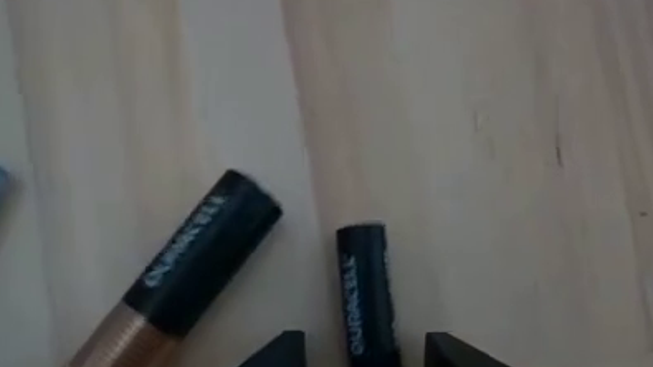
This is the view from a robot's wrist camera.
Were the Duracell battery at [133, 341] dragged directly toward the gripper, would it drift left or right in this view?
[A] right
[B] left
[A]

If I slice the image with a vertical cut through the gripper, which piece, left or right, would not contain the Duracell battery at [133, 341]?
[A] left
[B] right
[B]

